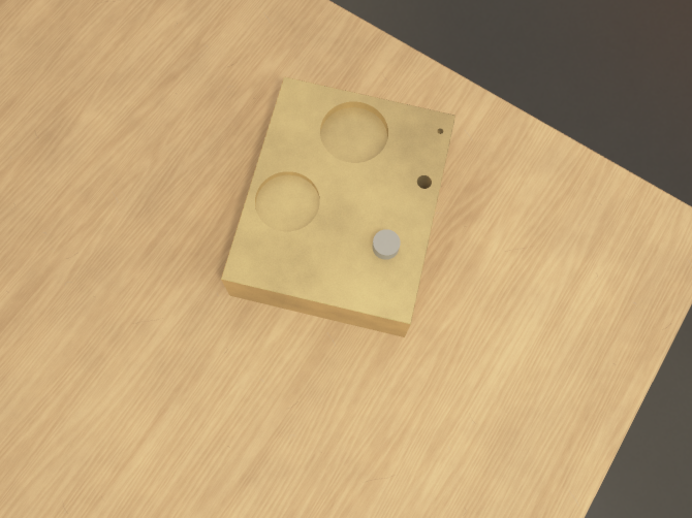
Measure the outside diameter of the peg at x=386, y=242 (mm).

20

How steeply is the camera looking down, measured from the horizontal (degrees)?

73

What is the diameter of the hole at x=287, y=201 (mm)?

49

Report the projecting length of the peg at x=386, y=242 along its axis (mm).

11

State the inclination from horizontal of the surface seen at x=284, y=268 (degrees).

0

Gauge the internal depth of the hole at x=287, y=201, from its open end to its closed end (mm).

6

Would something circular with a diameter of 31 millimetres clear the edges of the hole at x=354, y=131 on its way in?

Yes.

